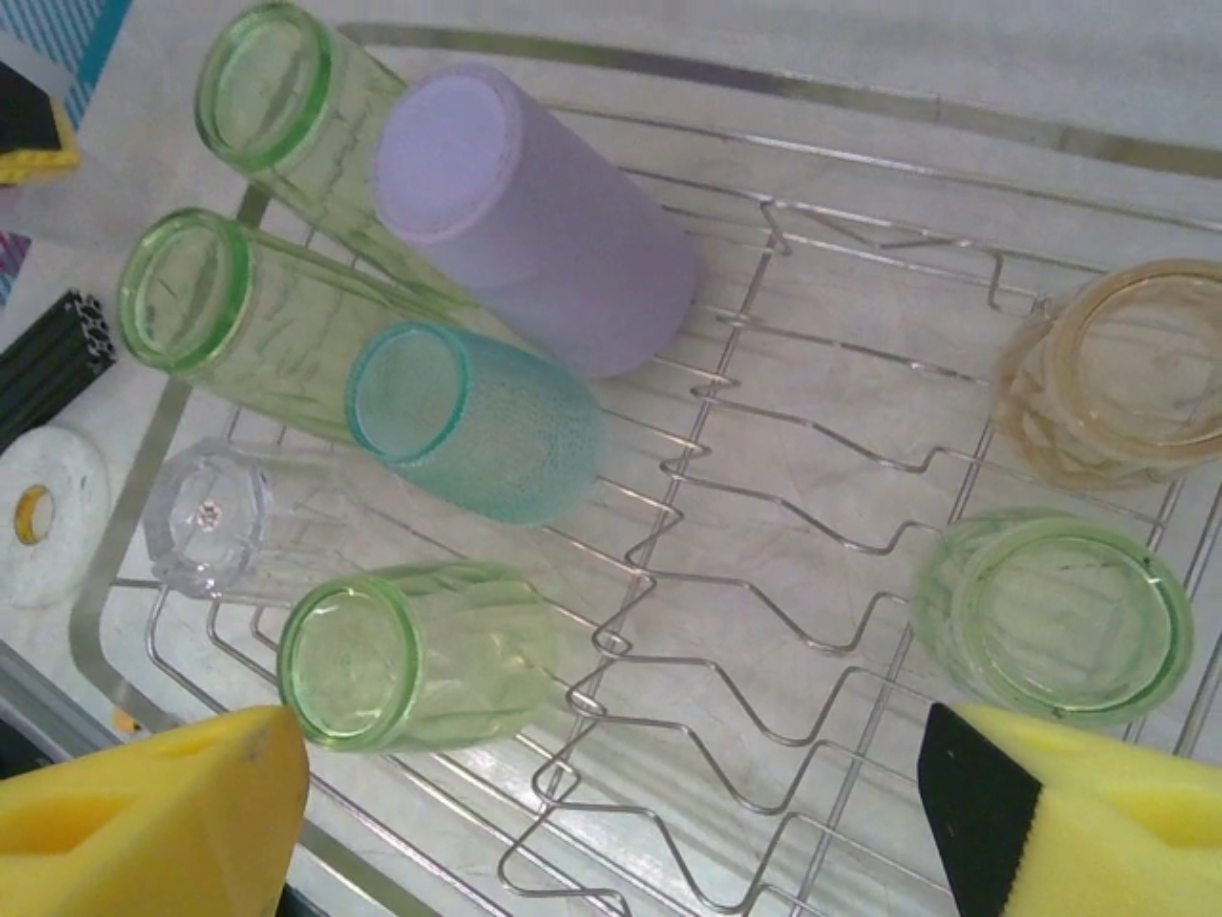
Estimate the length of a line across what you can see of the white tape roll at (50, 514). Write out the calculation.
Physical size ≈ 11.9 cm
Opposite edges: (54, 428), (54, 600)
Apparent size = 600 - 428 = 172 px
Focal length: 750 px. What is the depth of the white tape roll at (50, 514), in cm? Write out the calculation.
Distance = focal length * physical size / apparent size = 750 * 11.9 / 172 = 51.9 cm
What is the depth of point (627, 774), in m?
0.340
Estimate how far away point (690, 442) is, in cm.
35.2
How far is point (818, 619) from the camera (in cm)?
32.1
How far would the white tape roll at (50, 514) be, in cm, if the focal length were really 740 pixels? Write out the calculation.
Distance = focal length * physical size / apparent size = 740 * 11.9 / 172 = 51.2 cm
